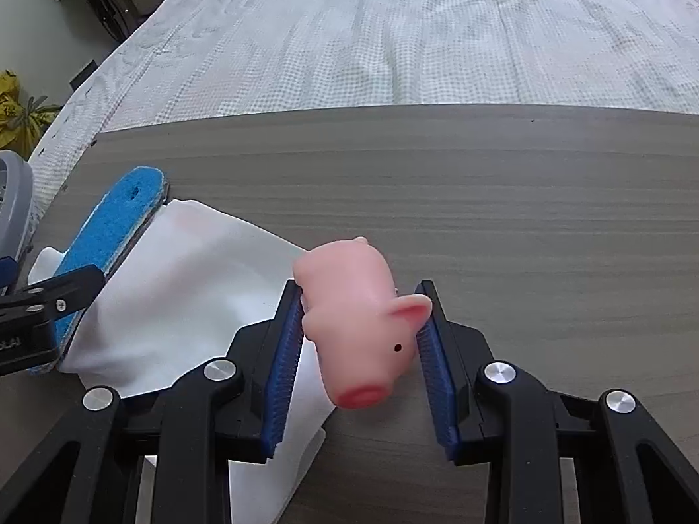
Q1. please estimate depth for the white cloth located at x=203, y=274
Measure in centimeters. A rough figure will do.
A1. 16 cm

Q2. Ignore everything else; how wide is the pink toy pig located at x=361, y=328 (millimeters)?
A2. 32 mm

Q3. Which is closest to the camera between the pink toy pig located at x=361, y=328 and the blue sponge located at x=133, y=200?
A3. The pink toy pig

